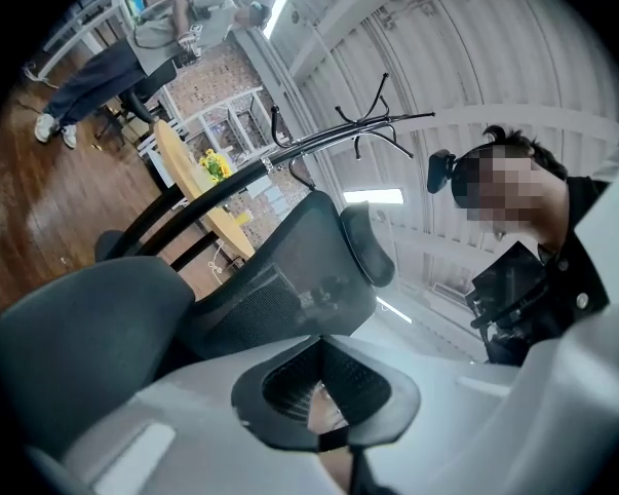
depth of pixel <352, 210>
(in metres) Return JSON.
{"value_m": 0.5}
How far is pixel <352, 210> from pixel <411, 177>, in metres? Return JSON.
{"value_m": 2.0}
For this image, determine the depth of pixel <266, 198>. (in metres) Return JSON.
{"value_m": 2.7}
What's the 3D distance pixel <266, 198> to pixel <284, 117>, in metres? Return JSON.
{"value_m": 1.6}
Pixel <400, 263> nearer to the lens than pixel <175, 223>? Return JSON.
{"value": false}
Pixel <284, 117> is it farther from camera than pixel <411, 177>? Return JSON.
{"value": true}
Straight-line distance, pixel <175, 223> to pixel <341, 289>, in metres? Return JSON.
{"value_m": 0.5}
distance from camera to pixel <341, 289>, in metres? Return JSON.
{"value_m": 0.5}
